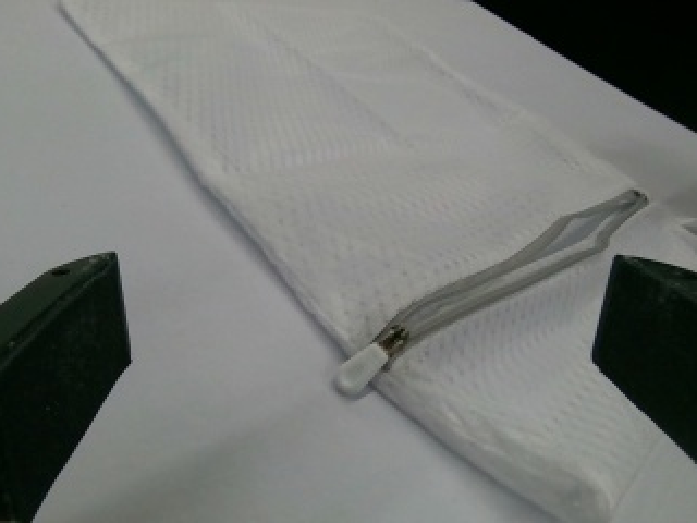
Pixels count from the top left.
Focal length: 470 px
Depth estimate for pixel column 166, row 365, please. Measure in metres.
0.155
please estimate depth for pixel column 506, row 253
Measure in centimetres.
26.0
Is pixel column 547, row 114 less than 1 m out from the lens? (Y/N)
Y
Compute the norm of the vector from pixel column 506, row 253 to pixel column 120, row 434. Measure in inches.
8.0
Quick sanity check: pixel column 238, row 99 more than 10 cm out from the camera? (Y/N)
Y
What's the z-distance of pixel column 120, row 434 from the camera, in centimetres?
13.6
